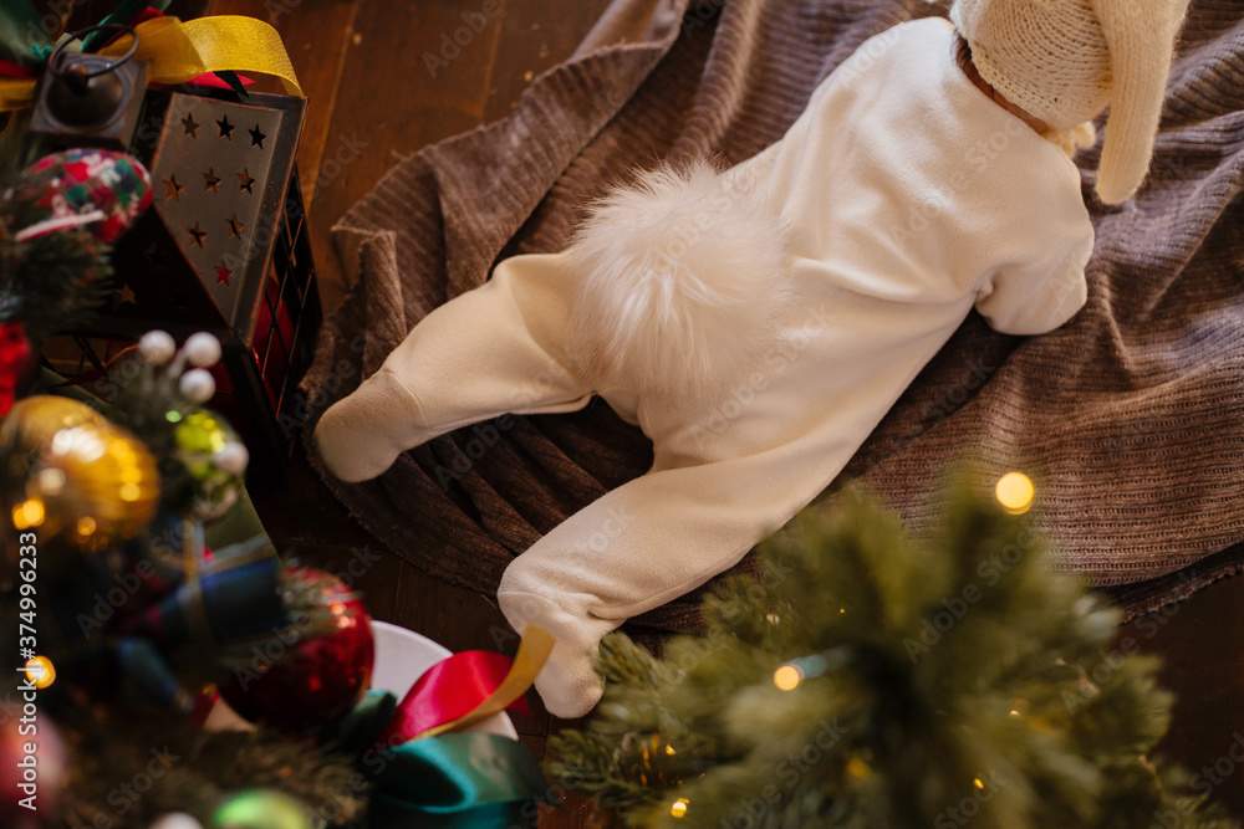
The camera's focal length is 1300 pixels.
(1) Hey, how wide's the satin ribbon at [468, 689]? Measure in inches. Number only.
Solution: 1.5
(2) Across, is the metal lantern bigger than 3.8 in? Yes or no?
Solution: Yes.
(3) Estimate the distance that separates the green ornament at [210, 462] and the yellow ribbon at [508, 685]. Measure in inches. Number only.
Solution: 8.5
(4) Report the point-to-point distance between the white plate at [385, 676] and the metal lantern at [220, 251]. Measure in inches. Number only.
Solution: 11.7
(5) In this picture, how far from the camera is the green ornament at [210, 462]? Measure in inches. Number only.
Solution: 22.4
